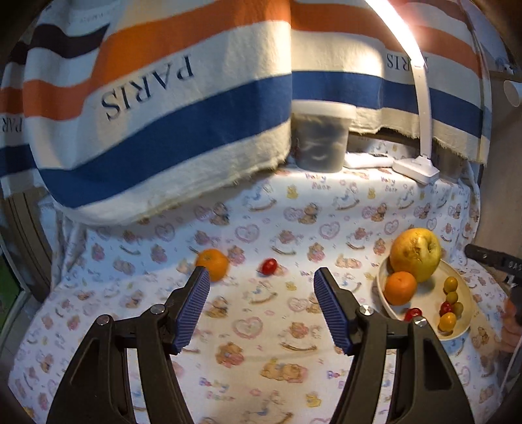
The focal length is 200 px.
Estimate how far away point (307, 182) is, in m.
0.274
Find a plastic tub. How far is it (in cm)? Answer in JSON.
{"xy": [321, 137], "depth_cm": 26.3}
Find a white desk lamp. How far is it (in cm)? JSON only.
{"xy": [416, 168], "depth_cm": 28.2}
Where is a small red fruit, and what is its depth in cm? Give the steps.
Pixel: (269, 266)
Endpoints: (262, 274), (275, 259)
Span in the image = sqrt((275 - 262)^2 + (274 - 259)^2) = 20 px
Physical span ≈ 3.0 cm
Depth = focal length * physical span / span in the image = 200 * 3.0 / 20 = 30.0 cm
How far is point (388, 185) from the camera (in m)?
0.280
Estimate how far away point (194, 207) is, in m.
0.283
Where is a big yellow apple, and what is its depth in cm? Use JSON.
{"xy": [416, 254], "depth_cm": 21.9}
